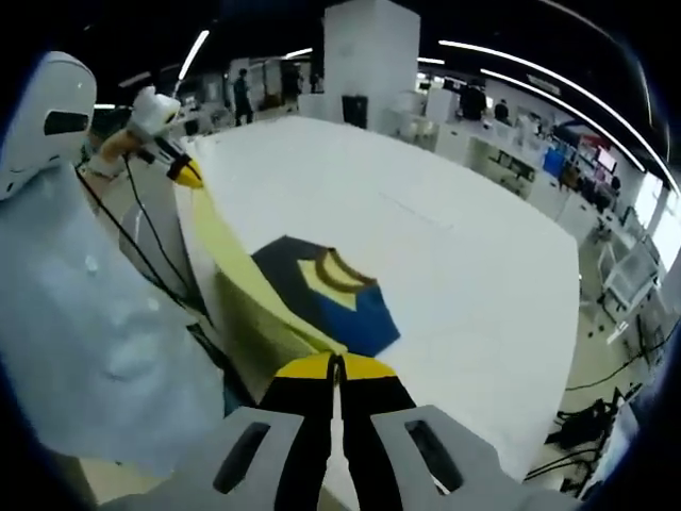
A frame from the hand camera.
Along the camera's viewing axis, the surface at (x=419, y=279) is 431 mm out.
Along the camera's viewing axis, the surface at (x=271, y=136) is 1246 mm out.
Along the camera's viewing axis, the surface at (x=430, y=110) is 1974 mm out.
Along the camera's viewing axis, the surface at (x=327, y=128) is 1360 mm out.
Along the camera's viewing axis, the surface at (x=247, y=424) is 51 mm out.
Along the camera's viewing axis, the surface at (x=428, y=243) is 513 mm out.
